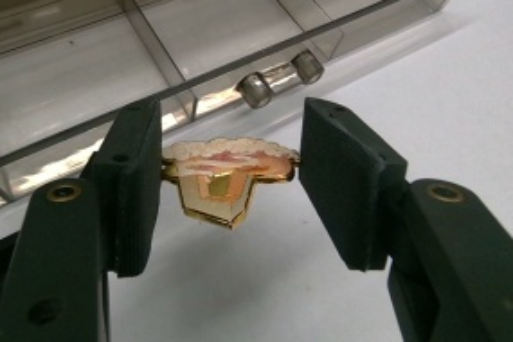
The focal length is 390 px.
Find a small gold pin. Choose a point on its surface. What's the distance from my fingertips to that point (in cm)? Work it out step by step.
Where the fingertips would meet: at (242, 133), depth ~ 11.2 cm
Small gold pin: at (216, 168), depth ~ 9.1 cm
Ahead = object depth - fingertip depth = 9.1 - 11.2 = -2.1 cm
Right of the fingertips ~ -0.8 cm
Down from the fingertips ~ 0.8 cm
Straight-line distance = sqrt(ahead**2 + right**2 + down**2) = sqrt((-2.1)**2 + (-0.8)**2 + 0.8**2) = 2.4 cm
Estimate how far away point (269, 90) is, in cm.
14.8
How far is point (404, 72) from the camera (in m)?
0.179
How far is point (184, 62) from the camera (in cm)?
17.2
